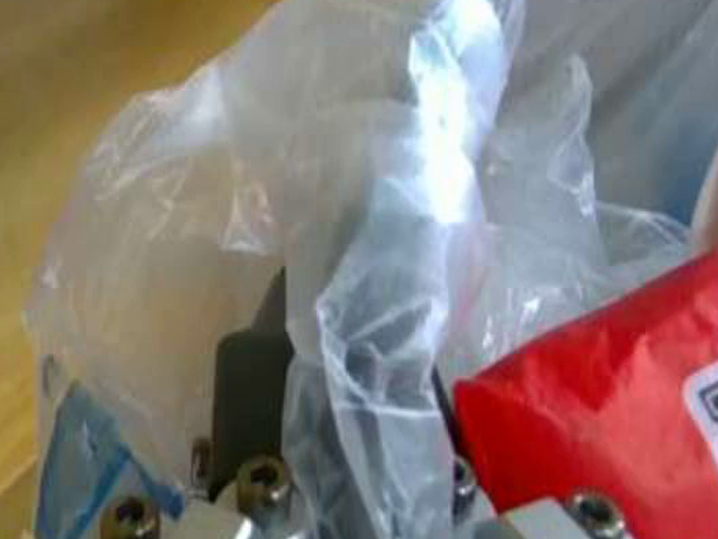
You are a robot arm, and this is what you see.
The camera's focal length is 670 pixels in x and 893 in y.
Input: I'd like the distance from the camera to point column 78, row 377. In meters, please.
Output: approx. 0.143 meters
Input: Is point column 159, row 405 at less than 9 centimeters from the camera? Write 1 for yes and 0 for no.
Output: 0
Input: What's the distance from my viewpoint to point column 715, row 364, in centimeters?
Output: approx. 16.9 centimeters
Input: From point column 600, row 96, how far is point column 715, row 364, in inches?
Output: approx. 3.7 inches
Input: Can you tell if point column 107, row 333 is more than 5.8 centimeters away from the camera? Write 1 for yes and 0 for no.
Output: 1
